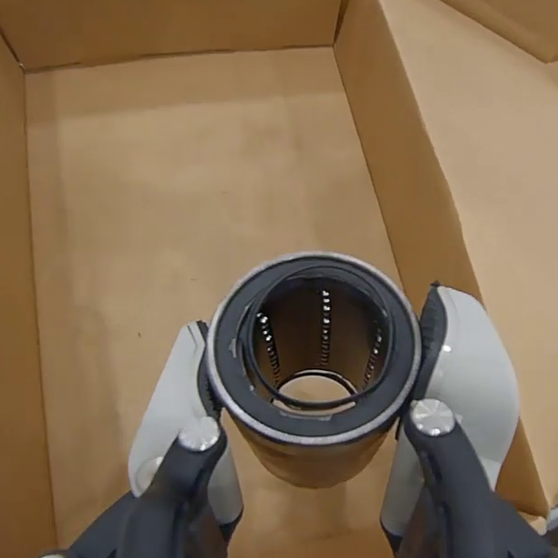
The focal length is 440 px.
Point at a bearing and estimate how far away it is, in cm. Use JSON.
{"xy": [319, 424], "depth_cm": 9.9}
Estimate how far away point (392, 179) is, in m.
0.26
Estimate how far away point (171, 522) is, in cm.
7.2
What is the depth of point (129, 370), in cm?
22.9
